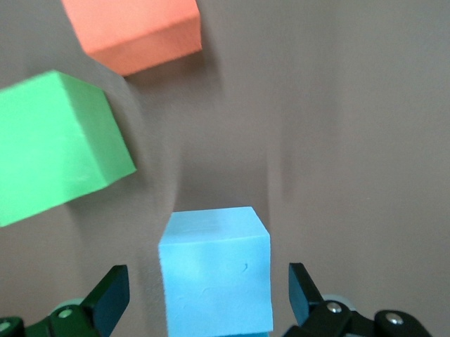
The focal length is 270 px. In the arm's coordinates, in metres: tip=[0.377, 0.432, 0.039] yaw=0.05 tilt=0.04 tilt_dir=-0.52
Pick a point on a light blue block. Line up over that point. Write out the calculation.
Light blue block: pixel (214, 250)
Going straight down, the gripper lands at: (208, 268)
Gap right in the picture ≈ 0.005 m
Gap up in the picture ≈ 0.017 m
Picture right, in the arm's axes = (cos(yaw), sin(yaw)) = (cos(0.05), sin(0.05)) = (0.999, 0.050)
Picture up, in the arm's axes = (-sin(yaw), cos(yaw)) = (-0.050, 0.999)
Move = gap right · picture right + gap up · picture up = 0.005 · (0.999, 0.050) + 0.017 · (-0.050, 0.999) = (0.004, 0.017) m
Target = tip + move = (0.377, 0.432) + (0.004, 0.017) = (0.381, 0.449) m
Length of the move = √(0.004² + 0.017²) = 0.017 m
Lined up before moving (within 0.02 m)? 0.017 < 0.02, so yes
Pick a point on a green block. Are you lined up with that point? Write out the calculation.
Green block: pixel (63, 149)
Going straight down, the gripper lands at: (208, 268)
Gap right in the picture ≈ -0.070 m
Gap up in the picture ≈ 0.075 m
Picture right, in the arm's axes = (cos(yaw), sin(yaw)) = (cos(0.05), sin(0.05)) = (0.999, 0.050)
Picture up, in the arm's axes = (-sin(yaw), cos(yaw)) = (-0.050, 0.999)
Move = gap right · picture right + gap up · picture up = -0.070 · (0.999, 0.050) + 0.075 · (-0.050, 0.999) = (-0.074, 0.071) m
Target = tip + move = (0.377, 0.432) + (-0.074, 0.071) = (0.303, 0.503) m
Length of the move = √((-0.074)² + 0.071²) = 0.103 m
Lined up (within 0.02 m)? 0.103 ≥ 0.02, so no
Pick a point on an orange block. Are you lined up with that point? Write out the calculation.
Orange block: pixel (130, 35)
Going straight down, the gripper lands at: (208, 268)
Gap right in the picture ≈ -0.035 m
Gap up in the picture ≈ 0.130 m
Picture right, in the arm's axes = (cos(yaw), sin(yaw)) = (cos(0.05), sin(0.05)) = (0.999, 0.050)
Picture up, in the arm's axes = (-sin(yaw), cos(yaw)) = (-0.050, 0.999)
Move = gap right · picture right + gap up · picture up = -0.035 · (0.999, 0.050) + 0.130 · (-0.050, 0.999) = (-0.041, 0.128) m
Target = tip + move = (0.377, 0.432) + (-0.041, 0.128) = (0.336, 0.560) m
Length of the move = √((-0.041)² + 0.128²) = 0.134 m
Lined up (within 0.02 m)? 0.134 ≥ 0.02, so no
